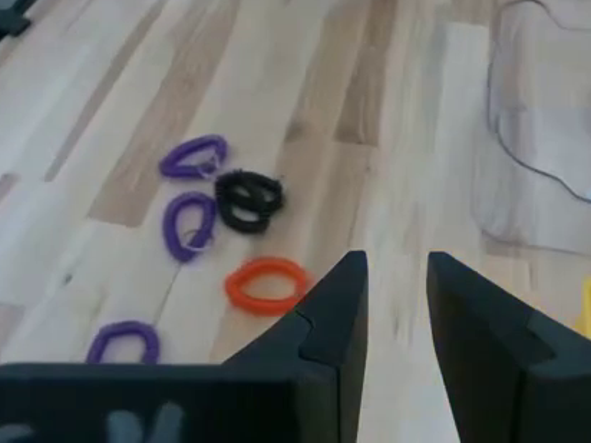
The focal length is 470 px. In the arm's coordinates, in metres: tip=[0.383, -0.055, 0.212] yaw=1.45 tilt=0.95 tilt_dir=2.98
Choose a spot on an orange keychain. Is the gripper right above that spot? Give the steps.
Orange keychain: at (263, 265)
Where the gripper would land: (352, 413)
Error right in the picture ≈ -0.066 m
Error up in the picture ≈ 0.098 m
Picture right, in the arm's axes = (cos(yaw), sin(yaw)) = (cos(1.45), sin(1.45)) = (0.121, 0.993)
Picture up, in the arm's axes = (-sin(yaw), cos(yaw)) = (-0.993, 0.121)
Move = error right · picture right + error up · picture up = -0.066 · (0.121, 0.993) + 0.098 · (-0.993, 0.121) = (-0.105, -0.054) m
New position = tip + move = (0.383, -0.055) + (-0.105, -0.054) = (0.278, -0.109) m
Length of the move = √((-0.105)² + (-0.054)²) = 0.118 m
Lined up (within 0.02 m)? 0.118 ≥ 0.02, so no
